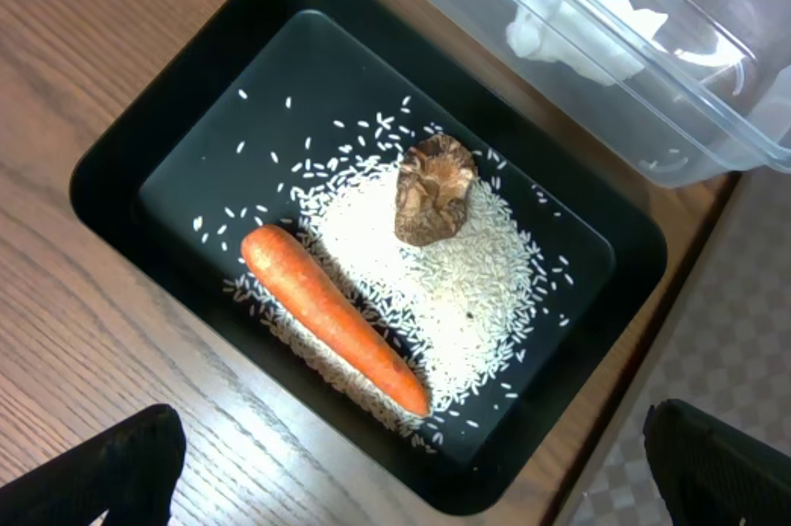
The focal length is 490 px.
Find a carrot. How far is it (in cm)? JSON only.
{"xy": [283, 266], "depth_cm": 25.3}
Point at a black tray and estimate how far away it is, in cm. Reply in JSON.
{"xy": [303, 43], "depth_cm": 29.6}
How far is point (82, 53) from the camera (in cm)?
28.8
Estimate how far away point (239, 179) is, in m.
0.29
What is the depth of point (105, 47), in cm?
28.9
